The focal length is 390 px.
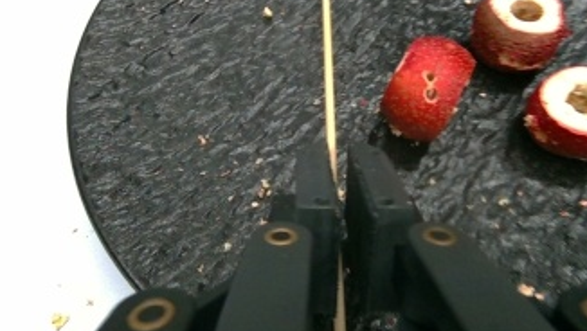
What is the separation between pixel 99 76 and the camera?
125 millimetres

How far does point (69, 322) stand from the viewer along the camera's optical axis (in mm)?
115

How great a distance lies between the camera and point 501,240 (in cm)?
11.3

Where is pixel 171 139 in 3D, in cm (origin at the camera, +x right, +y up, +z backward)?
(-3.8, 0.8, -12.2)

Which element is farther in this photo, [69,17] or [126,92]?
[69,17]

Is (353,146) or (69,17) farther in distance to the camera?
(69,17)

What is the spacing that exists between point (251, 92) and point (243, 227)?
0.160 ft

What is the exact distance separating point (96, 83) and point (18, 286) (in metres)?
0.07

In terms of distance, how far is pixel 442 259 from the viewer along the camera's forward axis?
0.207 ft

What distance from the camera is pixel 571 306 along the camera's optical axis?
0.184 ft

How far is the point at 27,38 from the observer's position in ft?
0.52

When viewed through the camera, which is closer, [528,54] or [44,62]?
[528,54]

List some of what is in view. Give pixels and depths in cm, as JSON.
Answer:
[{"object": "thin wooden skewer", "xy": [326, 45], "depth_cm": 14.4}]

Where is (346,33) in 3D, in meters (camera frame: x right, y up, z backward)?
(0.020, 0.051, -0.148)

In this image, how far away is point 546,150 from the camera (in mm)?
127

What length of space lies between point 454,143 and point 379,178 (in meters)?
0.06

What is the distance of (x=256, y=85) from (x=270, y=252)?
83 millimetres

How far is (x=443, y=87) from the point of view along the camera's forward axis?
110 millimetres
